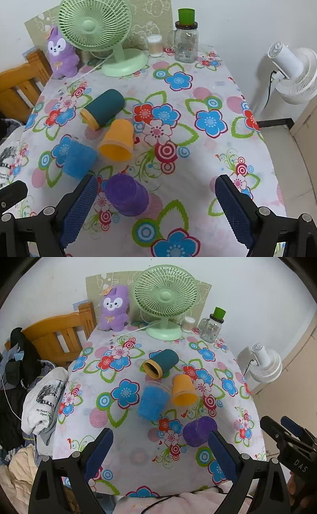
For point x=197, y=104 versus point x=228, y=76, closer to the camera is point x=197, y=104.
Seen from the camera, the purple cup at x=127, y=198 lies at a depth of 22.6 cm.
Point x=195, y=121 and point x=272, y=125 differ in depth, and the closer of them is point x=195, y=121.
Relative to the camera, point x=213, y=255 sits at a depth of 21.9 cm.
The photo places point x=49, y=17 at a depth of 44.0 cm.
In camera coordinates, point x=242, y=61 has a depth of 68.9 cm.
Taking depth into account, point x=195, y=121 and point x=49, y=17 are 66.7 cm apart.
